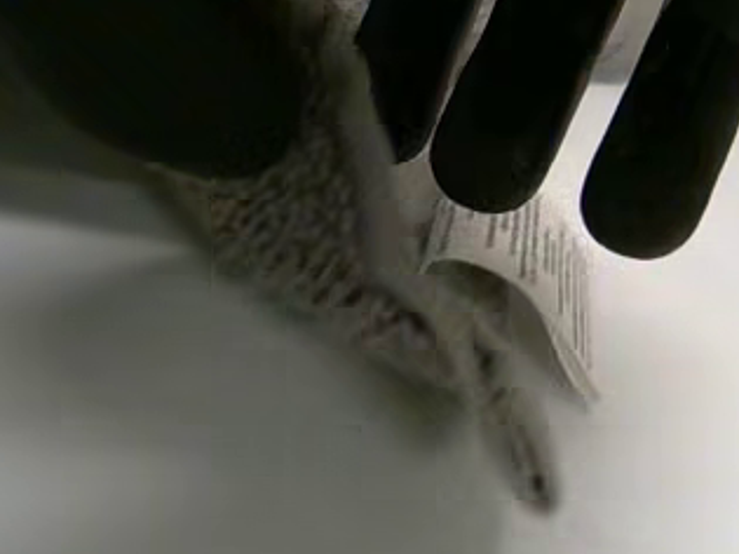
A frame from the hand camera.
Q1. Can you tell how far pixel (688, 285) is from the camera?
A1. 23.5cm.

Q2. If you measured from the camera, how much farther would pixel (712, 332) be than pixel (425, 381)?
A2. My estimate is 5.8cm.

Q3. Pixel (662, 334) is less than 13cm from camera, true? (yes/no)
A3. no

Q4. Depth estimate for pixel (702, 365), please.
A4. About 20.5cm.

